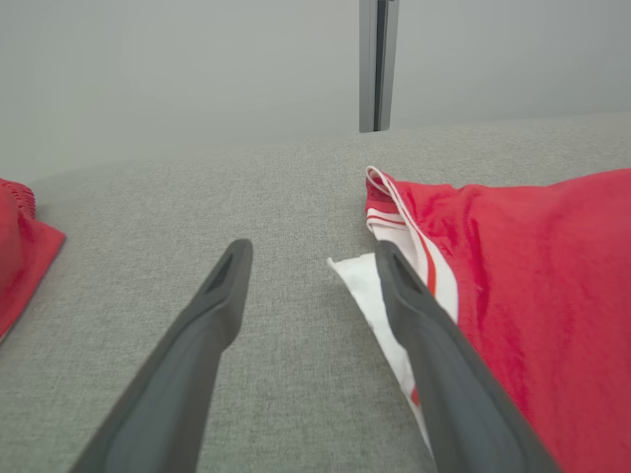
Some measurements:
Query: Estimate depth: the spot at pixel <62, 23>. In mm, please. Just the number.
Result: 503
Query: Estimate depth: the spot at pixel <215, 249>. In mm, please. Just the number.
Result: 223
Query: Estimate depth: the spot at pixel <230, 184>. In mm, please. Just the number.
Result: 297
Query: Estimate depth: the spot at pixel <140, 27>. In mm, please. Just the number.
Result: 514
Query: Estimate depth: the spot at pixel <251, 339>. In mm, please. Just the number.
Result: 168
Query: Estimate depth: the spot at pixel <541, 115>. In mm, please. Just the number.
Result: 635
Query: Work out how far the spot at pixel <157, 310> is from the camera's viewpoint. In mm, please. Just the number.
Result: 189
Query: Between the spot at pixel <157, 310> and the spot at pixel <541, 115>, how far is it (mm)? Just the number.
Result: 775
